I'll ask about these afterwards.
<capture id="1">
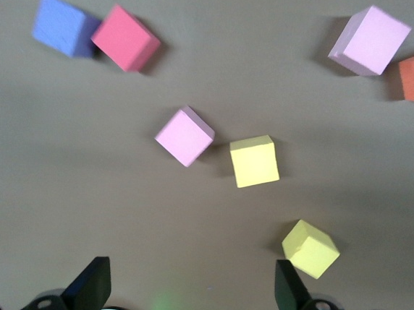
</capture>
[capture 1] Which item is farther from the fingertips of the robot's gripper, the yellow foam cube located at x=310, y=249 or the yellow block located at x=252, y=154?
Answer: the yellow foam cube
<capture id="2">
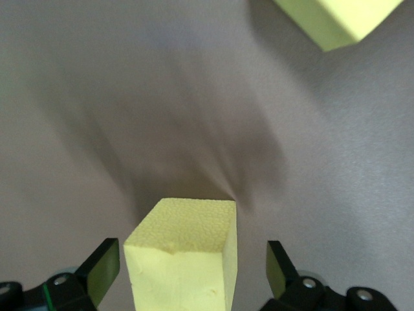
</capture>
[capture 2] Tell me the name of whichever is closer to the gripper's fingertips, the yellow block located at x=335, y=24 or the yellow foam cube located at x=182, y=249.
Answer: the yellow foam cube
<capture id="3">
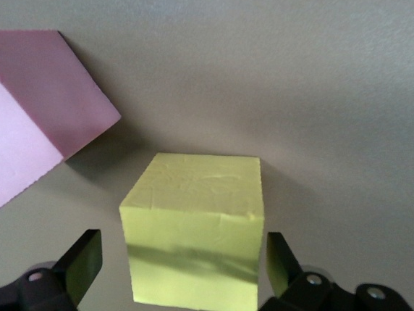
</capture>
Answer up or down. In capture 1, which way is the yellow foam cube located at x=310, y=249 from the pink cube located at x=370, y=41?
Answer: down
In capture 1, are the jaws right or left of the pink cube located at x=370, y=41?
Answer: left
